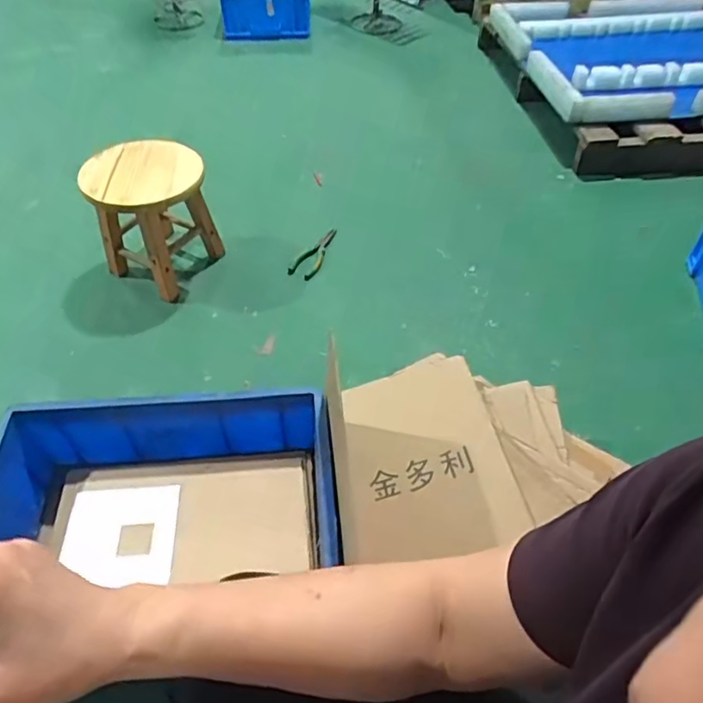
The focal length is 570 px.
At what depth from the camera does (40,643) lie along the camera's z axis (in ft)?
0.939

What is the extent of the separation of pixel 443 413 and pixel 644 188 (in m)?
1.071

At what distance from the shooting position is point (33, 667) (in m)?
0.282

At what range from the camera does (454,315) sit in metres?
1.299

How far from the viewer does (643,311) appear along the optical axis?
1.423 metres

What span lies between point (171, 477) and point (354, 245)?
80.7 centimetres

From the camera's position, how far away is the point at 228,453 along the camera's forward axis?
3.217 feet

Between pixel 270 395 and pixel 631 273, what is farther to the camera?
pixel 631 273

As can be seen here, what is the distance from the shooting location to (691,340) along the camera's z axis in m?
1.369

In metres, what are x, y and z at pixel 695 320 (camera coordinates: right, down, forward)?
(0.827, -0.073, 1.368)

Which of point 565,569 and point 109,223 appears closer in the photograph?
point 565,569

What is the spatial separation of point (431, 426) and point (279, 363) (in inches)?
22.44

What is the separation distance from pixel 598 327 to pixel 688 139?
26.30 inches

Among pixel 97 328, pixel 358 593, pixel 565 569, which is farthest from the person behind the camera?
pixel 97 328

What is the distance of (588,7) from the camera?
1987 millimetres

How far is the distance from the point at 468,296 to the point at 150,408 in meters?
0.748

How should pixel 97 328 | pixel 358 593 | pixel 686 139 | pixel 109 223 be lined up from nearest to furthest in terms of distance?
pixel 358 593 < pixel 109 223 < pixel 97 328 < pixel 686 139

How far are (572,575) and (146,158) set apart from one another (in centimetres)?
121.3

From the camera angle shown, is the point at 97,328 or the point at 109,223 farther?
the point at 97,328

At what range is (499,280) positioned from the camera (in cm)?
138.8

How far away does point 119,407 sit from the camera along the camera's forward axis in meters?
0.890

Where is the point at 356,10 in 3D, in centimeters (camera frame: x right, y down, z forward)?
(2.1, -153.0, 255.7)

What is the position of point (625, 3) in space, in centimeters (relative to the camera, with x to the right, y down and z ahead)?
(91.7, -116.5, 190.3)
